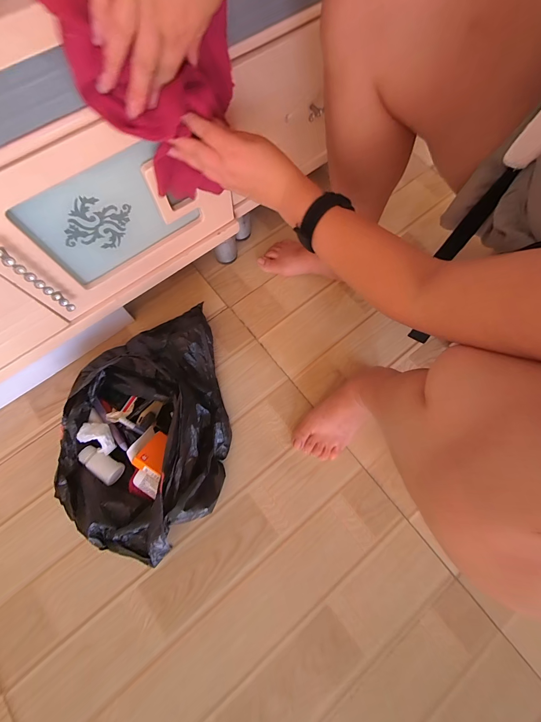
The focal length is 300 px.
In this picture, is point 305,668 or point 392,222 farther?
point 392,222

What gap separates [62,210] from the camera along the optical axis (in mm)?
351

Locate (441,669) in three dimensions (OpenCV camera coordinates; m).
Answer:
(0.259, 0.468, 0.456)

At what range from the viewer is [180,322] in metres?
0.528

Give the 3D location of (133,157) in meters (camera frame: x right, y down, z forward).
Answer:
(-0.162, -0.239, 0.354)

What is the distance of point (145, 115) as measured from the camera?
0.998 feet

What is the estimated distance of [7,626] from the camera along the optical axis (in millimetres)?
427

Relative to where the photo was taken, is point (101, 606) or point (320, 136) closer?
point (101, 606)

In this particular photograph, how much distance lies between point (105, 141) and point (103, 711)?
2.256 feet

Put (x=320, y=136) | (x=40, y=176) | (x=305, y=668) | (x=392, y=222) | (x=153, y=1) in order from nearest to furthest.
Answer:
(x=153, y=1), (x=40, y=176), (x=305, y=668), (x=320, y=136), (x=392, y=222)

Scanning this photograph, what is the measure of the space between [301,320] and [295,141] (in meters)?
0.315

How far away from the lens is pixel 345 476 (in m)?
0.525

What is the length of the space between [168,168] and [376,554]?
0.630 metres

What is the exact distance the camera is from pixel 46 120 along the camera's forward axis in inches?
10.82

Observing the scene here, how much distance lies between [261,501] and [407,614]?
270mm

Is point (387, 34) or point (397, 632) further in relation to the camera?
point (397, 632)

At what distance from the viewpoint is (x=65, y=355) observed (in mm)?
552

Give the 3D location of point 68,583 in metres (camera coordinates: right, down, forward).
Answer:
(-0.301, 0.332, 0.449)

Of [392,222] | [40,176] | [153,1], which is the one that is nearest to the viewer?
[153,1]

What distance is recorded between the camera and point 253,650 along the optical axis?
42.2 cm

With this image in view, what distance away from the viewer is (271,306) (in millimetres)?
611

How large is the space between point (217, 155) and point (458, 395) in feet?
1.111

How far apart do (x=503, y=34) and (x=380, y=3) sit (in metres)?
0.103
